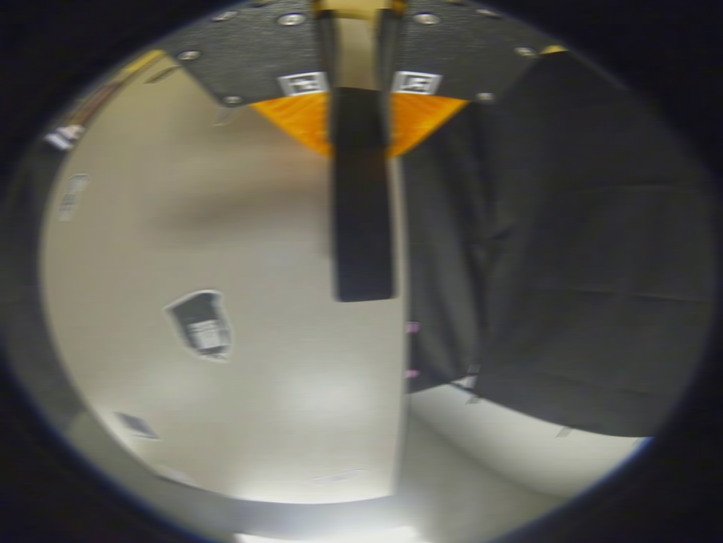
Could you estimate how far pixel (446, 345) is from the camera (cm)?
About 111.9 cm.
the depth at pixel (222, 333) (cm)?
Pixel (222, 333) sits about 13.4 cm away.
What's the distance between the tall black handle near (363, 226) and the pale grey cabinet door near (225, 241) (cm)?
~8.4 cm
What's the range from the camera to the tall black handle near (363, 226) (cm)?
It's 11.8 cm away.
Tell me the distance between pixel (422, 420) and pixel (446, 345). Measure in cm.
Around 200.9 cm, point to point.
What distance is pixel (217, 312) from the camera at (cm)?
Roughly 13.3 cm from the viewpoint.
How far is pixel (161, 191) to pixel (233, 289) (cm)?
It's about 9.4 cm.
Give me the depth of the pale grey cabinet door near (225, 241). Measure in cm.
That's 13.2 cm.
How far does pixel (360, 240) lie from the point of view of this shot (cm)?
11.9 cm, roughly.
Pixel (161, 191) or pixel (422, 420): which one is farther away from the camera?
That would be pixel (422, 420).
